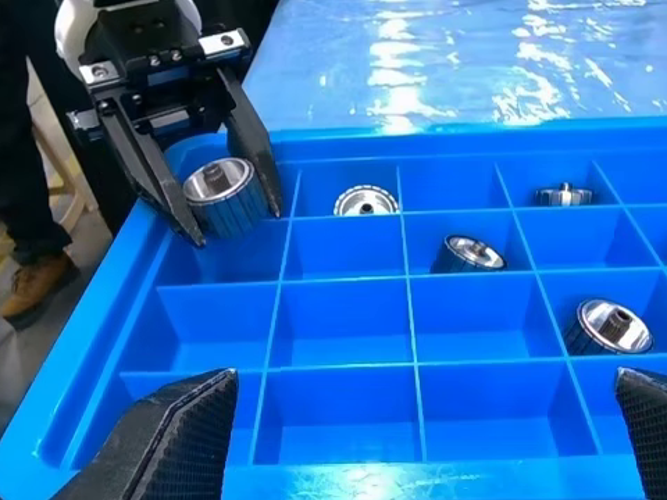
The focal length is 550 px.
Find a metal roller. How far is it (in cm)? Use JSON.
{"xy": [225, 196], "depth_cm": 23.0}
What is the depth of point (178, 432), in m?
0.07
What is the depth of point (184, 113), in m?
0.27
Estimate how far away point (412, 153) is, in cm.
29.6
